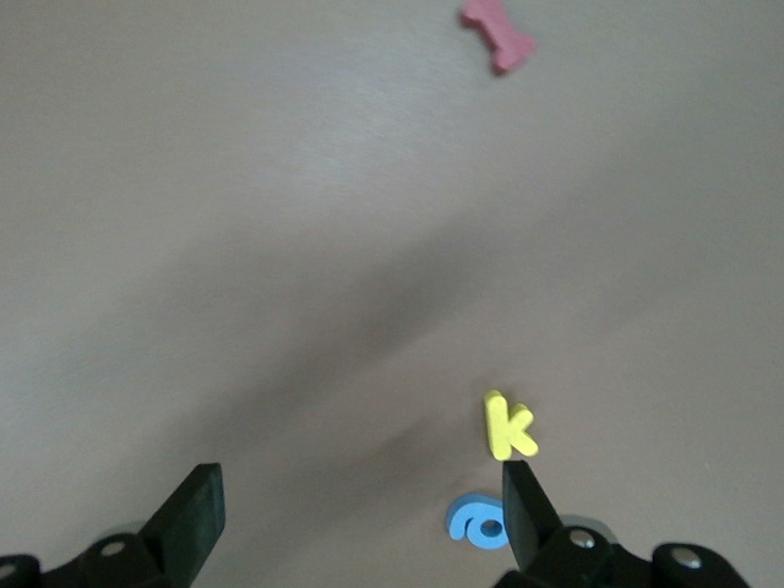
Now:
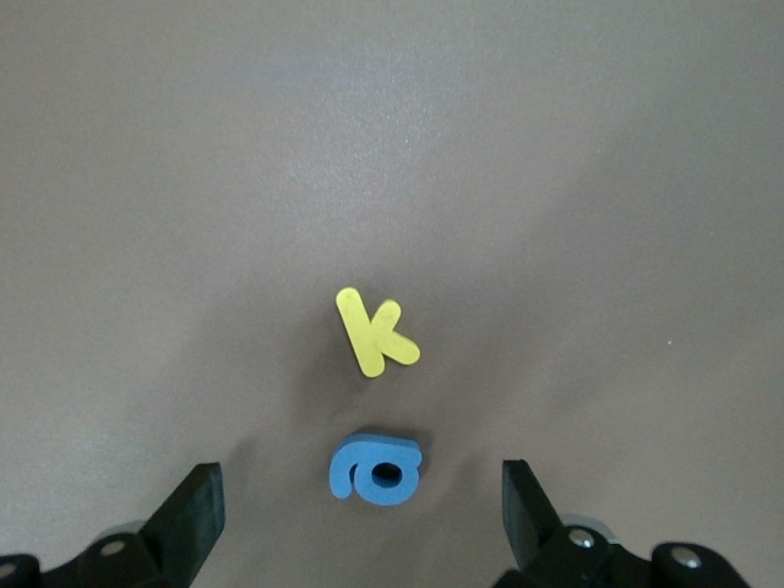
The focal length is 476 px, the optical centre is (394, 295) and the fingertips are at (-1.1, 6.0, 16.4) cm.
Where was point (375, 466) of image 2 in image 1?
[484, 521]
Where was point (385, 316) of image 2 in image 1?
[520, 420]
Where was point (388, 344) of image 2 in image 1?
[517, 439]
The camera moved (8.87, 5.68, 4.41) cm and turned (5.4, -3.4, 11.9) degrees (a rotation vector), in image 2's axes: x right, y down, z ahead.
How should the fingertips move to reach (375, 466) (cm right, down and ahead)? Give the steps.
Same point in image 1: (484, 521)
Lens distortion: small
Without the rotation = (484, 521) rotated by (-5.4, 3.4, -11.9) degrees = (572, 554)
Shift in x = 572 - 375 = 197 px
Pixels from centre = 572 - 394 = 178 px
Depth = (focal length * move right - pixels from centre * move ahead) / shift = (476 * 8.87 - 178 * 4.41) / 197 = (4222.12 - 784.98) / 197 = 3437.14 / 197 = 17.4 cm
Right of the camera = (x - centre x) * depth / focal length = (375 - 394) * 17.4 / 476 = -0.7 cm
Down from the camera = (y - centre y) * depth / focal length = (466 - 295) * 17.4 / 476 = 6.3 cm
Offset = (right, down, depth) - fingertips = (-0.7, 6.3, 17.4) - (-1.1, 6.0, 16.4) = (0.4, 0.3, 1.0) cm
Between the fingers? maybe
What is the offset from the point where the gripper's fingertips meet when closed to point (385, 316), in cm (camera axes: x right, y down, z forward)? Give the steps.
Same point in image 1: (520, 420)
Lens distortion: small
Without the rotation = (520, 420) rotated by (-5.4, 3.4, -11.9) degrees = (584, 439)
Shift in x = 584 - 385 = 199 px
Pixels from centre = 584 - 394 = 190 px
Depth = (focal length * move right - pixels from centre * move ahead) / shift = (476 * 8.87 - 190 * 4.41) / 199 = (4222.12 - 837.9) / 199 = 3384.22 / 199 = 17.0 cm
Right of the camera = (x - centre x) * depth / focal length = (385 - 394) * 17.0 / 476 = -0.3 cm
Down from the camera = (y - centre y) * depth / focal length = (316 - 295) * 17.0 / 476 = 0.8 cm
Offset = (right, down, depth) - fingertips = (-0.3, 0.8, 17.0) - (-1.1, 6.0, 16.4) = (0.8, -5.2, 0.6) cm
Between the fingers? no
